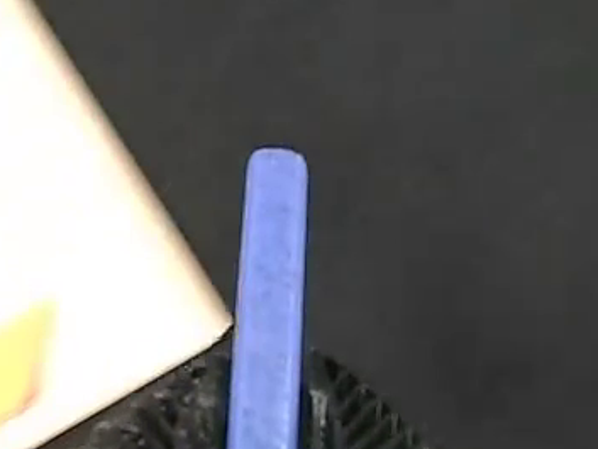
Input: Depth to the point at x=148, y=143, please. Use m. A rough figure will do.
Output: 0.22 m
Input: Distance between the point at x=410, y=55 and the point at x=148, y=143 please
Use m. A rough figure will do.
Output: 0.08 m
Input: How far away does the point at x=410, y=55 sit from the point where this was shot in m? A rough figure will do.
Output: 0.24 m
Input: Could you estimate how far the point at x=90, y=214 is from the camera in m? A rough figure will do.
Output: 0.22 m
Input: Is the point at x=488, y=12 out past 0.11 m from the camera?
Output: yes
Input: How far does the point at x=488, y=12 sit from the point at x=104, y=195 in m? A rough figure will do.
Output: 0.13 m
